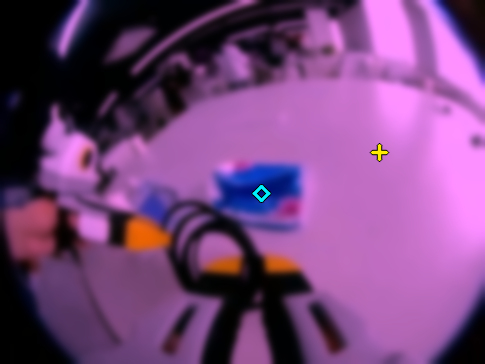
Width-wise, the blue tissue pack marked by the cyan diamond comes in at 132mm.
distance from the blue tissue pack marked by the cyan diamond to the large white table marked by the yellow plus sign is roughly 227mm
